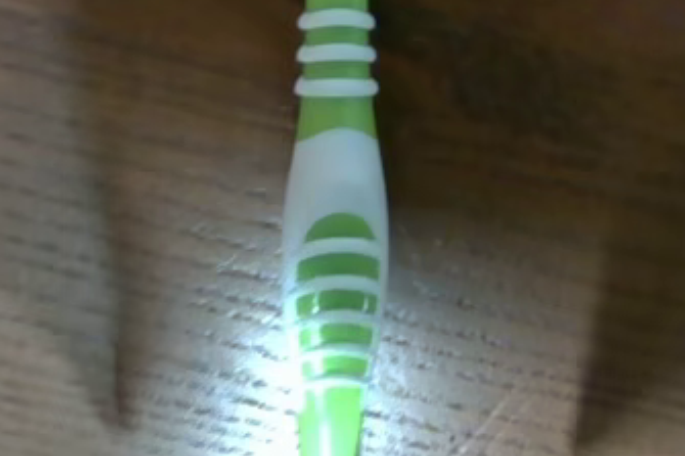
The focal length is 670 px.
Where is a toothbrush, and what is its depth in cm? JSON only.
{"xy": [336, 209], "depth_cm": 7.5}
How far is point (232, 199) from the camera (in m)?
0.089
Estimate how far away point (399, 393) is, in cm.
10.1
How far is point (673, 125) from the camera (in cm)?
8.2
